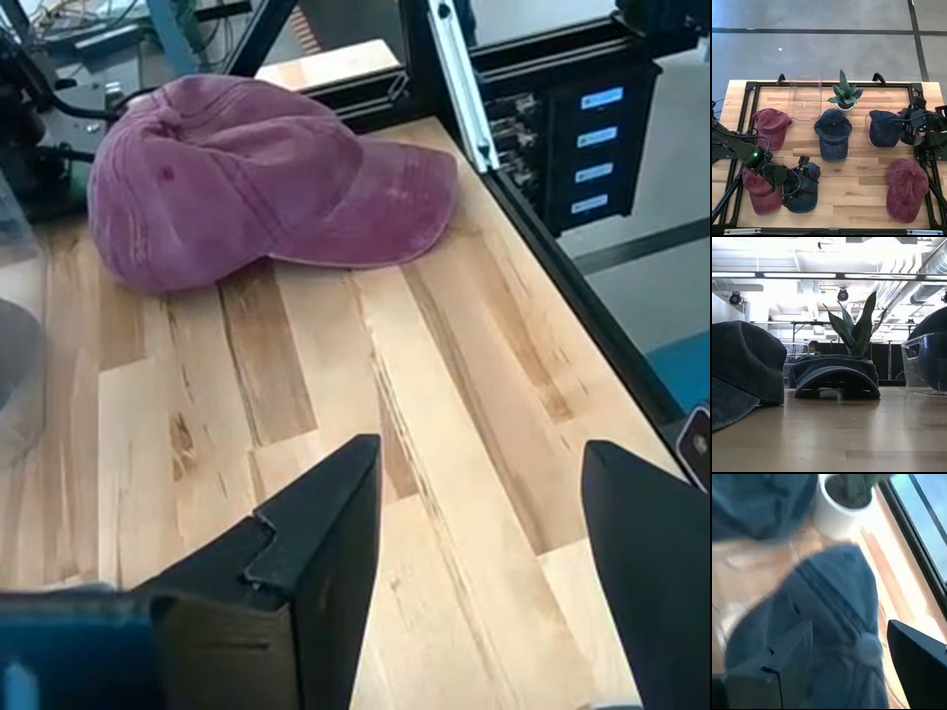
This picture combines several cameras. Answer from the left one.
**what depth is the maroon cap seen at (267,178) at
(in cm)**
43.9

